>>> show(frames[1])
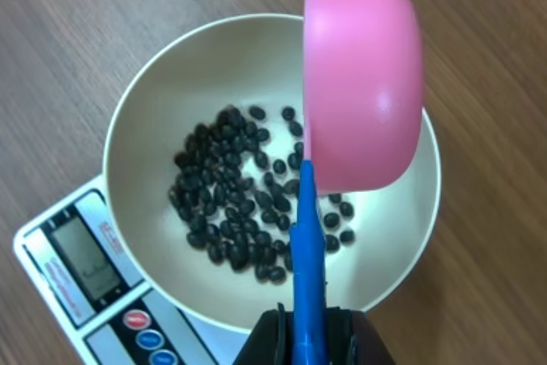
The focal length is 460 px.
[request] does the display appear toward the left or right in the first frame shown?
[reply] Left
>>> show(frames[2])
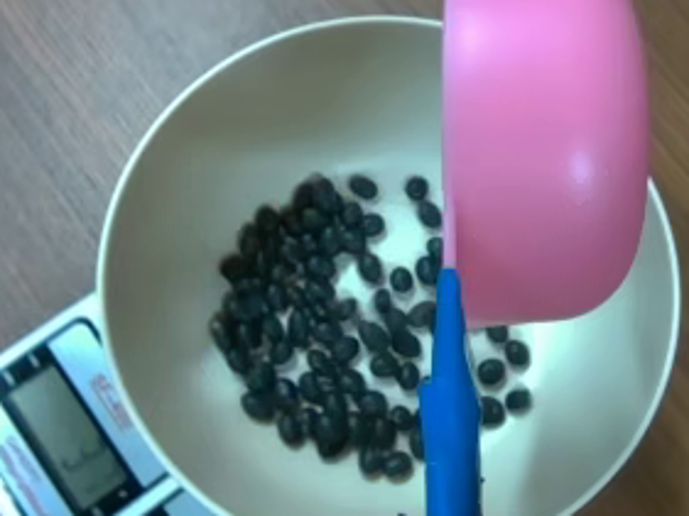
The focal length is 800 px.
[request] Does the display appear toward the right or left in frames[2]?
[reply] Left
